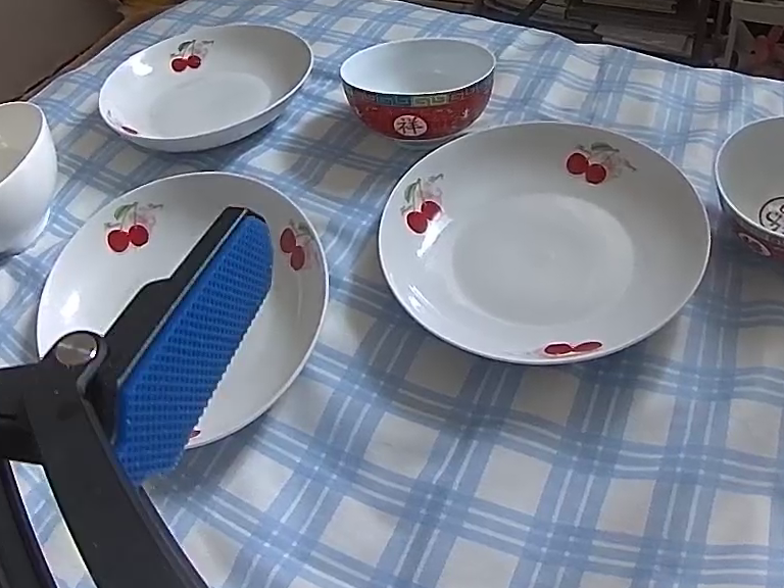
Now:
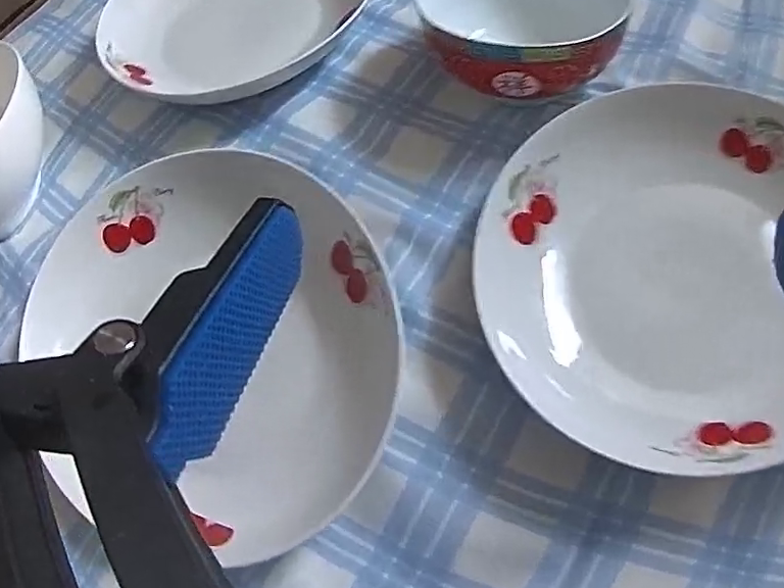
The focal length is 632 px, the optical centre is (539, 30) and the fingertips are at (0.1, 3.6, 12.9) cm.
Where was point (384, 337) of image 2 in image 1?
[315, 288]
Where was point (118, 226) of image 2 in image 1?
[120, 231]
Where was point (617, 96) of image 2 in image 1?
[485, 133]
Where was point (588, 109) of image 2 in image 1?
[464, 142]
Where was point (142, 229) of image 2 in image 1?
[138, 234]
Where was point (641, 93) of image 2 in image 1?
[504, 131]
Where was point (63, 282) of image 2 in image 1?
[73, 275]
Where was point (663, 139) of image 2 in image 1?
[522, 163]
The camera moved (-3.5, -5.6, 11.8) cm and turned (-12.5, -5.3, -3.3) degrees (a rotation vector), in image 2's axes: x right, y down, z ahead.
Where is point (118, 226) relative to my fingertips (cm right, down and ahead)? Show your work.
Same point in image 1: (120, 231)
Lens distortion: noticeable, but triangulation still works here
Corrected for the turn = (120, 231) rotated by (12.5, 5.3, 3.3) degrees = (207, 60)
Disparity in y = 60 - 226 = -166 px
Pixels from centre = 60 - 30 = 30 px
Depth = (focal length * move down - pixels from centre * move ahead) / disparity = (632 * (-5.6) - 30 * 11.8) / (-166) = (-3539.2 - 354) / (-166) = -3893.2 / (-166) = 23.5 cm
Right of the camera ≈ -19.5 cm
Down from the camera ≈ 9.0 cm
Offset = (right, down, depth) - fingertips = (-19.5, 9.0, 23.5) - (0.1, 3.6, 12.9) = (-19.6, 5.4, 10.6) cm
If I closed now, would that point be between the fingertips? no
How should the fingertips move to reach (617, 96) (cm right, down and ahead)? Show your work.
Same point in image 1: (485, 133)
Lens distortion: small
Corrected for the turn = (485, 133) rotated by (12.5, 5.3, 3.3) degrees = (542, -8)
Disparity in y = -8 - 96 = -104 px
Pixels from centre = -8 - 30 = -38 px
Depth = (focal length * move down - pixels from centre * move ahead) / disparity = (632 * (-5.6) - (-38) * 11.8) / (-104) = (-3539.2 - (-448.4)) / (-104) = -3090.8 / (-104) = 29.7 cm
Right of the camera = (x - centre x) * depth / focal length = (617 - 539) * 29.7 / 632 = 3.7 cm
Down from the camera = (y - centre y) * depth / focal length = (96 - 30) * 29.7 / 632 = 3.1 cm
Offset = (right, down, depth) - fingertips = (3.7, 3.1, 29.7) - (0.1, 3.6, 12.9) = (3.6, -0.5, 16.8) cm
If I closed now, would that point be between the fingertips? no
